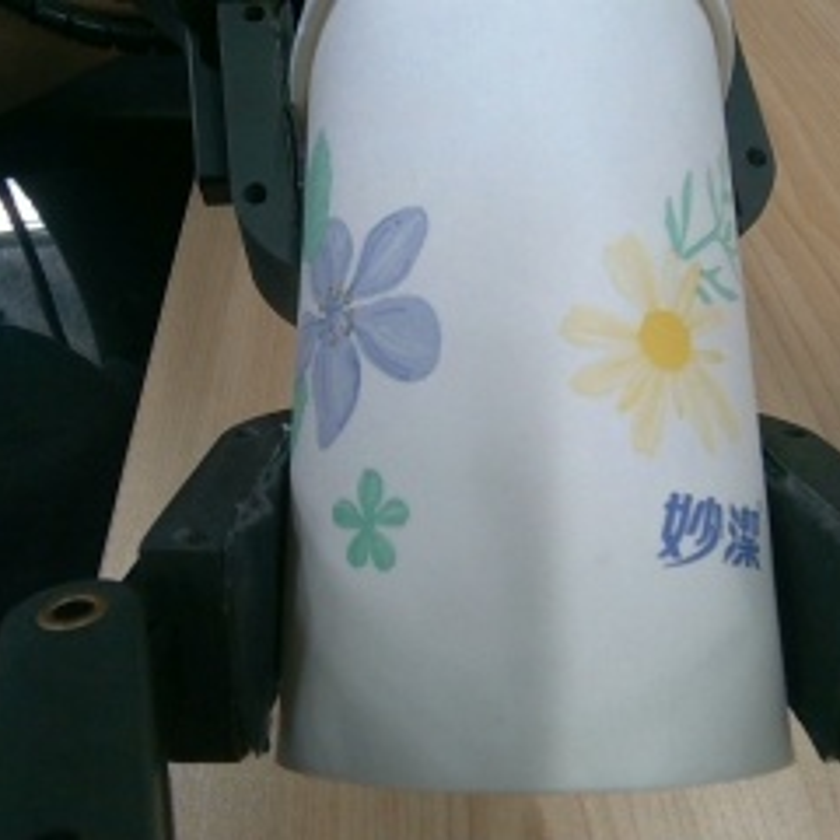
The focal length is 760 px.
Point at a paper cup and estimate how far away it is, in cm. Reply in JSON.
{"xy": [533, 635], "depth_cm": 6.4}
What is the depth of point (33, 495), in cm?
25.1
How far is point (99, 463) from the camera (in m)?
0.27
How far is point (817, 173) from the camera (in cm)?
28.3
